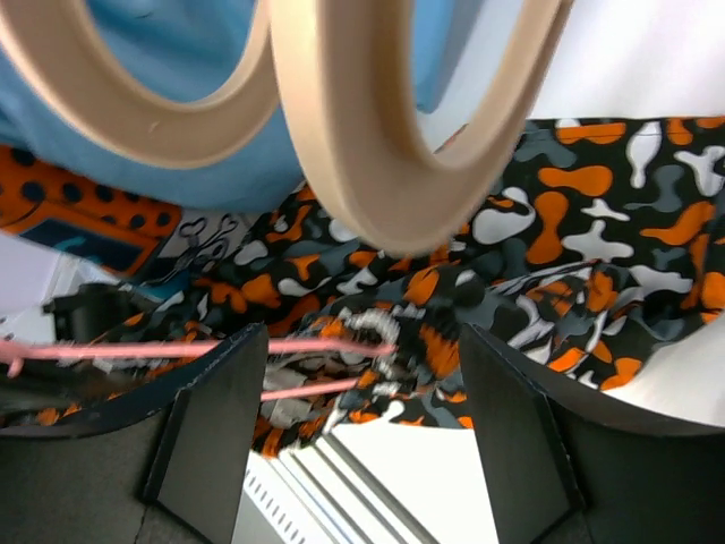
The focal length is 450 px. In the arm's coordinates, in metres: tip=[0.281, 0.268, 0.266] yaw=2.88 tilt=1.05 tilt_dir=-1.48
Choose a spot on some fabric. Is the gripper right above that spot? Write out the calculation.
Fabric: pixel (636, 255)
Spot straight below the gripper: (410, 330)
Offset right in the image ≈ 0.086 m
Offset up in the image ≈ 0.049 m
Image right, in the arm's axes = (cos(yaw), sin(yaw)) = (cos(2.88), sin(2.88)) = (-0.966, 0.259)
Image up, in the arm's axes = (-sin(yaw), cos(yaw)) = (-0.259, -0.966)
Move = offset right * image right + offset up * image up = 0.086 * (-0.966, 0.259) + 0.049 * (-0.259, -0.966) = (-0.096, -0.025) m
Target = tip + move = (0.281, 0.268) + (-0.096, -0.025) = (0.185, 0.243) m
Distance to move = sqrt((-0.096)^2 + (-0.025)^2) = 0.099 m
Lined up (within 0.02 m)? 0.099 >= 0.02, so no
